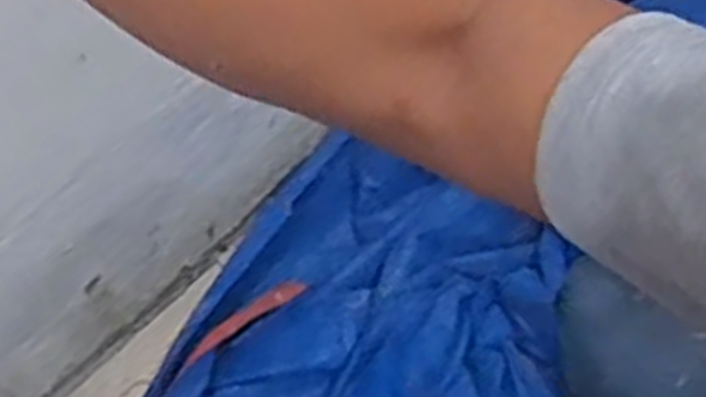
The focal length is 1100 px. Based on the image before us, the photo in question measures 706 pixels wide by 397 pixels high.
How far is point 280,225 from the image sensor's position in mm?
1051

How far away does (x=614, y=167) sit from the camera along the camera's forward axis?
30.4 cm

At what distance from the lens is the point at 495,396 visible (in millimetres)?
961

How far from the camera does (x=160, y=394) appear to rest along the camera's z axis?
920 millimetres

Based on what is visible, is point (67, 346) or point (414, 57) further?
point (67, 346)

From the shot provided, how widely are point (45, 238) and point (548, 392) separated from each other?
1.428 ft

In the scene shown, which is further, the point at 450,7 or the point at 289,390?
the point at 289,390

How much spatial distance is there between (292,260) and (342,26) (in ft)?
2.43

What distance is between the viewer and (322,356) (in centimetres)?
98.8

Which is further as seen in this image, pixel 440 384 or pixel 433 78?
pixel 440 384

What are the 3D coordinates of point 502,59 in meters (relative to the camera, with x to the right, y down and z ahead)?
(0.047, -0.044, 0.345)

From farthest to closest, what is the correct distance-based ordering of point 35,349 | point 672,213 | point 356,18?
point 35,349 > point 356,18 > point 672,213

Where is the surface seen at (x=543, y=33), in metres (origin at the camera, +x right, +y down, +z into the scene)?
(0.060, -0.052, 0.347)

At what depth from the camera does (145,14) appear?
35.1 centimetres

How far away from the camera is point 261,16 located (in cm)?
34.2

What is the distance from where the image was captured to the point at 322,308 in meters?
1.01

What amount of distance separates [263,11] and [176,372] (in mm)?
643

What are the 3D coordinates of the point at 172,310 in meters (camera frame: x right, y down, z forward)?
(-0.175, 0.108, 1.074)

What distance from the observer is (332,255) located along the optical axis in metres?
1.07

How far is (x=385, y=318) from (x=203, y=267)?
217mm

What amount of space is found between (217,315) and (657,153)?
75.2 cm

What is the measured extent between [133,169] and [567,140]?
2.090 ft

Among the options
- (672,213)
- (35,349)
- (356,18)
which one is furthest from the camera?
(35,349)
